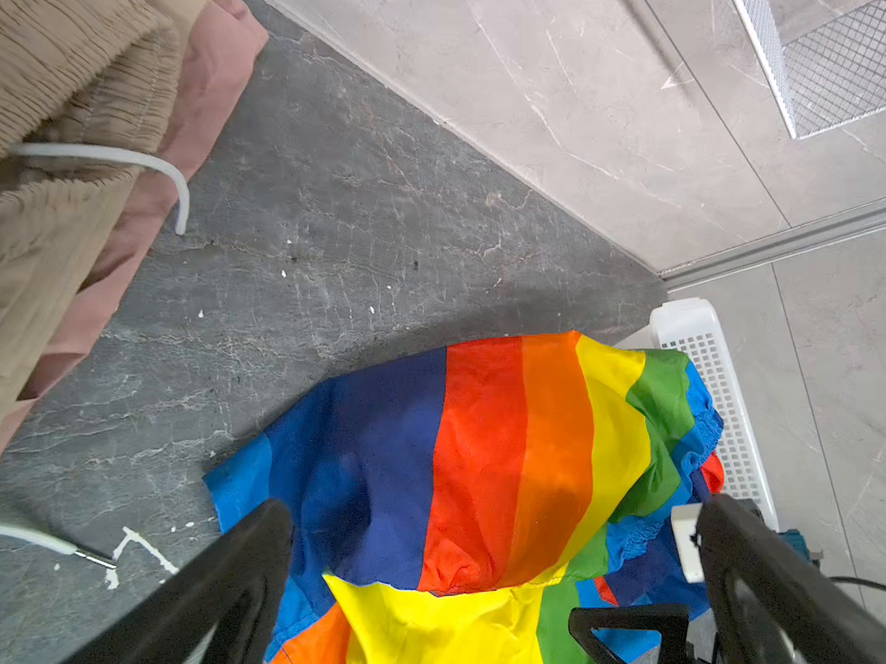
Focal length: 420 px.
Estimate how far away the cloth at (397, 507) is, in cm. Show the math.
Physical span ≈ 28.3 cm
Opposite edges: (216, 509), (680, 504)
Span in pixels = √((680 - 216)² + (509 - 504)²) = 464 px
Depth = focal length × physical span / span in pixels = 420 × 28.3 / 464 = 25.6 cm
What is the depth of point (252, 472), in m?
0.245
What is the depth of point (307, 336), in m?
0.303
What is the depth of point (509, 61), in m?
0.433
